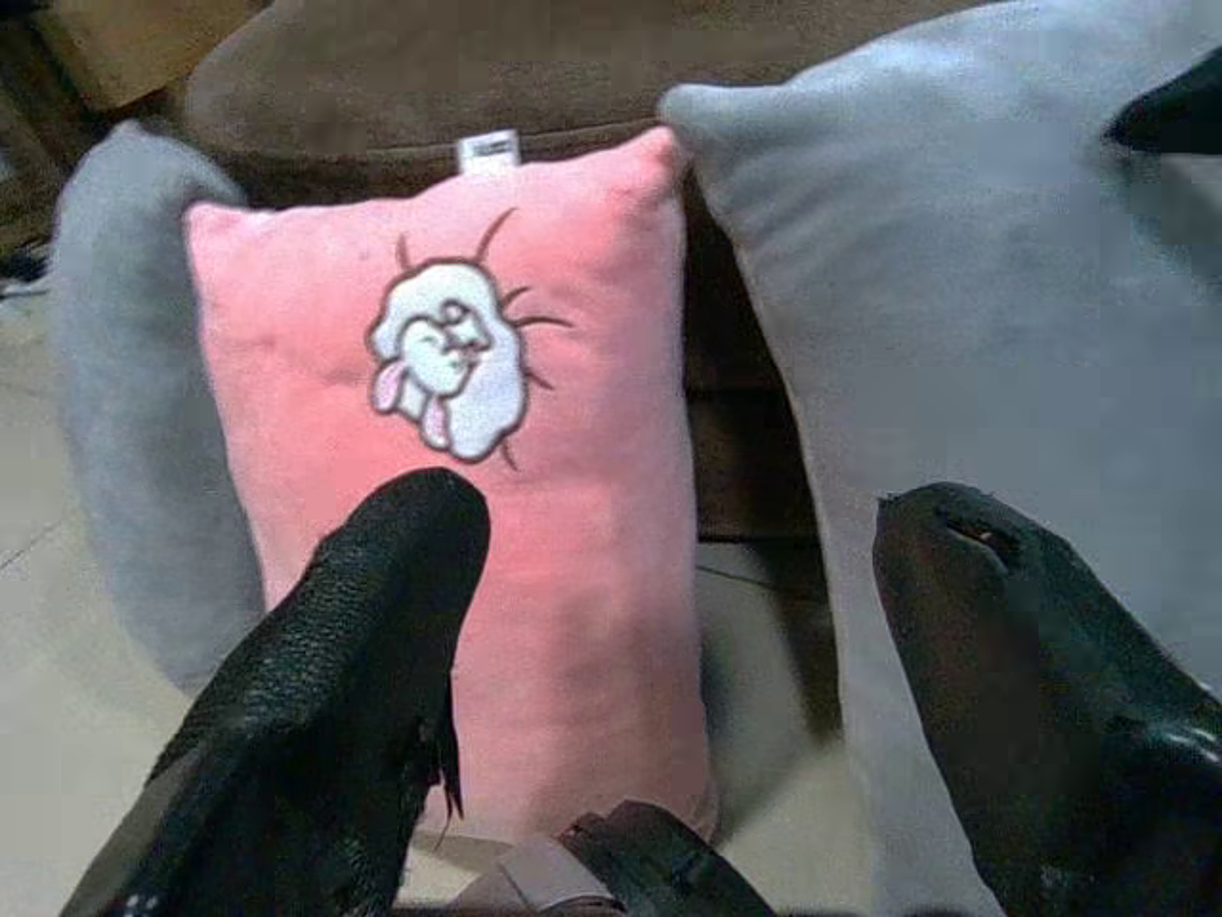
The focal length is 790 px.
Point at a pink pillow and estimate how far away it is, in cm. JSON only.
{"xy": [482, 325], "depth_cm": 33.2}
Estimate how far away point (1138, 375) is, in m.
0.259
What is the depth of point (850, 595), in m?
0.358
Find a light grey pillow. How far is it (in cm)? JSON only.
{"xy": [142, 425], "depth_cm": 49.4}
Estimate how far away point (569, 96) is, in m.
0.359
